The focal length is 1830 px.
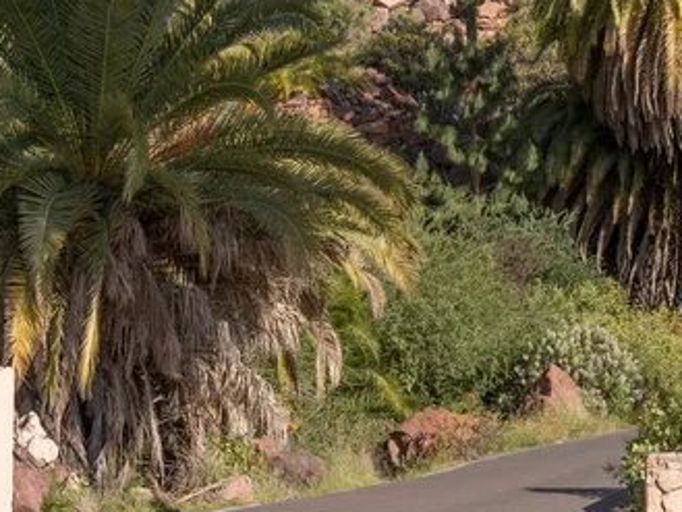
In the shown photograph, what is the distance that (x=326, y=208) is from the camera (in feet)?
71.8

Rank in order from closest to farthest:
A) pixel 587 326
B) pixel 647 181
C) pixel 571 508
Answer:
pixel 571 508 → pixel 587 326 → pixel 647 181

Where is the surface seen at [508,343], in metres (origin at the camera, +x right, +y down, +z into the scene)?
(3.23, 1.67, 35.04)

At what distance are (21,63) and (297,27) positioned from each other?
3.20 meters

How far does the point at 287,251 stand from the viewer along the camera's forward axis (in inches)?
799

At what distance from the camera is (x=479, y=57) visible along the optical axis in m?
45.2

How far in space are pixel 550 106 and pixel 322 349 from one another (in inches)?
847

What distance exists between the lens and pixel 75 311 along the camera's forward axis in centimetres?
1999

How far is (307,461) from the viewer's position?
2318 centimetres

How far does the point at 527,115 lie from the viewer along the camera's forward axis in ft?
145

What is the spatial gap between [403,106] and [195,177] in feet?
98.0

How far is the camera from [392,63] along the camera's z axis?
49596 mm

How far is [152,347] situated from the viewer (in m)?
20.6

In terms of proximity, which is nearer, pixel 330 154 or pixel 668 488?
pixel 668 488

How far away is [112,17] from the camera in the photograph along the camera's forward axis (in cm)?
2007

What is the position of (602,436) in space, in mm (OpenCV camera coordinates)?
(4539, 3136, 31628)

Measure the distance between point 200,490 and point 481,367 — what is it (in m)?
13.6

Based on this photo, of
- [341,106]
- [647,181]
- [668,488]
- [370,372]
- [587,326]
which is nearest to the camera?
[668,488]

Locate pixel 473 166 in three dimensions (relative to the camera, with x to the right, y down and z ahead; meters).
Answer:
(3.18, -2.14, 43.74)

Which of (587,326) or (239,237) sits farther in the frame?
(587,326)

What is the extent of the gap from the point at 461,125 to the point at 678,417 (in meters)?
31.9

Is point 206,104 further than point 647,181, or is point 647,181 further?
point 647,181

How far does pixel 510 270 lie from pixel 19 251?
21.1 metres
